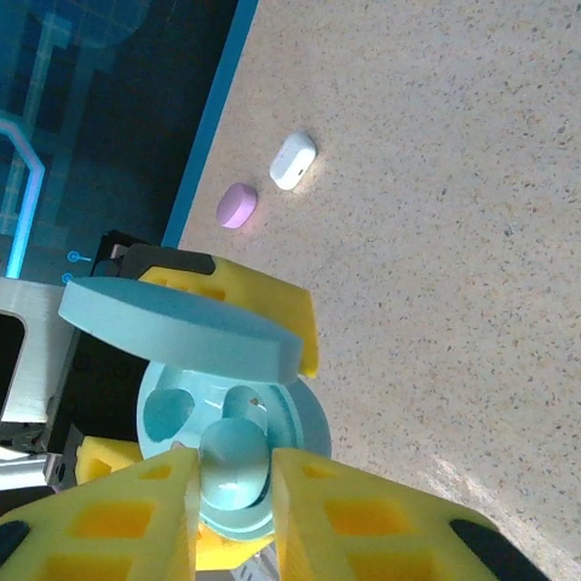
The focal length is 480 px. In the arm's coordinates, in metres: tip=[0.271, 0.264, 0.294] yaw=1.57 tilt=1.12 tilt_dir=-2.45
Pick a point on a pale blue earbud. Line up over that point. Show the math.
Pale blue earbud: at (233, 466)
Where the gripper would land: (235, 471)
Error right in the image: about 0.001 m
Error up in the image: about 0.001 m
Image right, in the arm's axes = (cos(yaw), sin(yaw)) = (cos(1.57), sin(1.57)) = (0.001, 1.000)
Image up, in the arm's axes = (-sin(yaw), cos(yaw)) = (-1.000, 0.001)
Move = error right * image right + error up * image up = 0.001 * (0.001, 1.000) + 0.001 * (-1.000, 0.001) = (-0.001, 0.001) m
New position = tip + move = (0.271, 0.264) + (-0.001, 0.001) = (0.270, 0.265) m
Length of the move = sqrt((-0.001)^2 + 0.001^2) = 0.001 m
Lined up before moving (within 0.02 m)? 0.001 < 0.02, so yes
